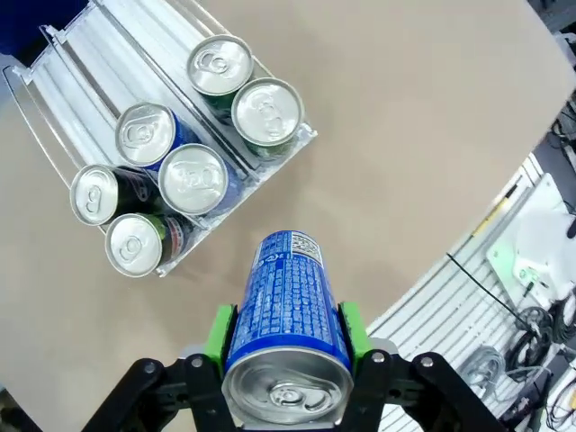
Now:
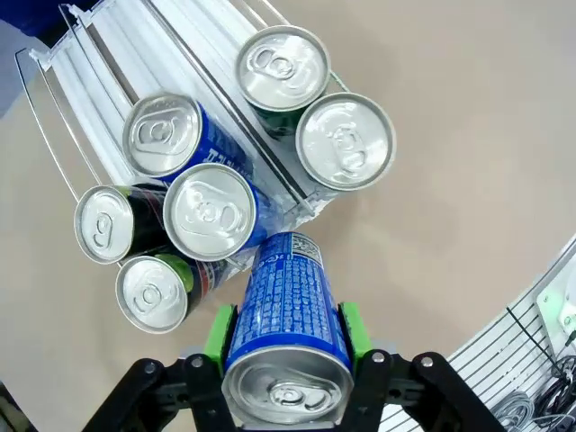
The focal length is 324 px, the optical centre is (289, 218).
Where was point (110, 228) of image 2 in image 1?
[99, 196]
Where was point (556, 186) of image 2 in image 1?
[482, 145]
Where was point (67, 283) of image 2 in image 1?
[57, 268]
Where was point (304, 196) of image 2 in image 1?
[252, 168]
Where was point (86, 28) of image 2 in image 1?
[62, 44]
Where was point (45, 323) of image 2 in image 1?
[38, 310]
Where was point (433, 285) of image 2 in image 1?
[372, 237]
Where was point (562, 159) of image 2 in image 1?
[486, 121]
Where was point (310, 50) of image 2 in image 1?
[238, 50]
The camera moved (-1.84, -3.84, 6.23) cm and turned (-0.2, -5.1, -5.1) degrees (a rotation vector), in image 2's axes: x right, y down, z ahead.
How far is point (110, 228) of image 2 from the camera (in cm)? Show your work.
Match in image 1: (99, 196)
Lens distortion: too large to triangulate
Depth by eye ≈ 18.8 cm
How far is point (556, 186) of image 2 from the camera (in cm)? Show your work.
Match in image 1: (482, 145)
Lens distortion: too large to triangulate
Depth by eye ≈ 29.6 cm
